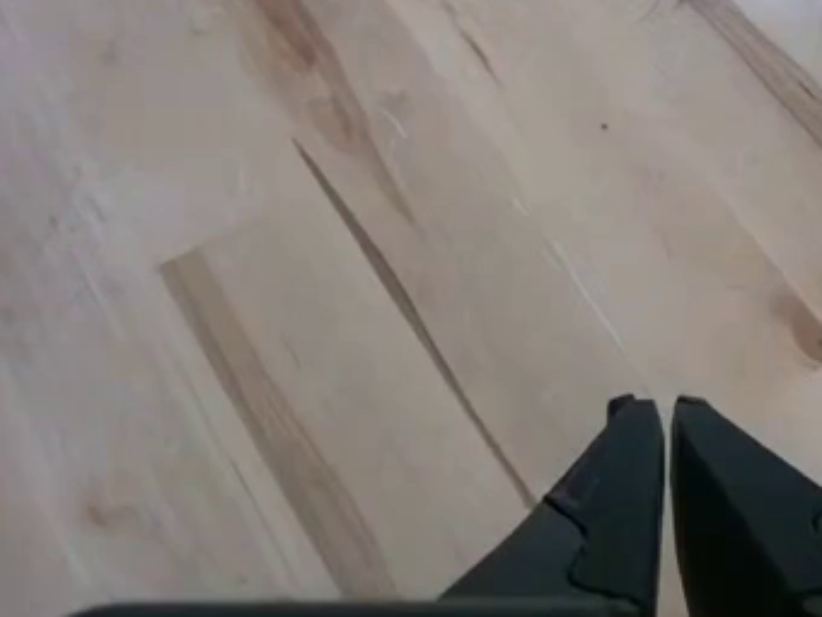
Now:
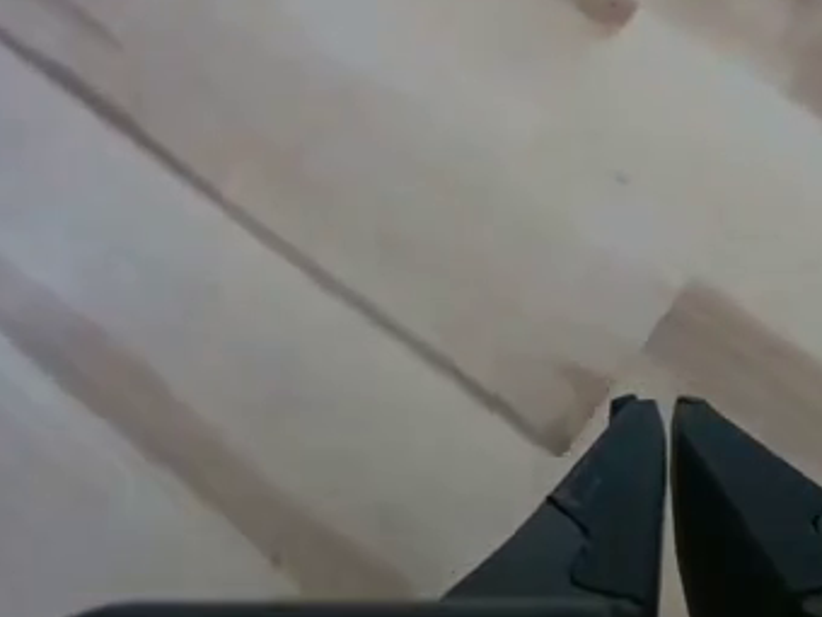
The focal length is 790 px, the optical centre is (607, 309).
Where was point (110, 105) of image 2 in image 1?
[398, 282]
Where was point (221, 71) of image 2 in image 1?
[495, 285]
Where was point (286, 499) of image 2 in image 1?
out of view
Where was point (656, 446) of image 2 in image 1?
on the gripper
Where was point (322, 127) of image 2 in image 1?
[563, 365]
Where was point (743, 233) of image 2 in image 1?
out of view
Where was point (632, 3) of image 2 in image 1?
out of view
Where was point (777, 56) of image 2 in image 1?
out of view
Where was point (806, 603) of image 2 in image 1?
on the gripper
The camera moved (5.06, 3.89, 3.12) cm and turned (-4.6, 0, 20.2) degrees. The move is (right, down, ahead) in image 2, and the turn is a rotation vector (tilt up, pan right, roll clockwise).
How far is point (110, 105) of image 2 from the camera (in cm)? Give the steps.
Match in image 1: (398, 282)
Lens distortion: small
Without the rotation = (398, 282) rotated by (4.6, 0, -20.2) degrees = (390, 294)
Parallax in x = 390 - 110 = 280 px
Pixels from centre = 390 - 607 = -217 px
Depth = (focal length · move right - pixels from centre · move ahead) / parallax = (790 · 5.06 - (-217) · 3.12) / 280 = (3997.4 - (-677.04)) / 280 = 4674.44 / 280 = 16.7 cm
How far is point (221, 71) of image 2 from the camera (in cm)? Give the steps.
Match in image 1: (495, 285)
Lens distortion: small
Without the rotation = (495, 285) rotated by (4.6, 0, -20.2) degrees = (482, 263)
Parallax in x = 482 - 221 = 261 px
Pixels from centre = 482 - 607 = -125 px
Depth = (focal length · move right - pixels from centre · move ahead) / parallax = (790 · 5.06 - (-125) · 3.12) / 261 = (3997.4 - (-390)) / 261 = 4387.4 / 261 = 16.8 cm
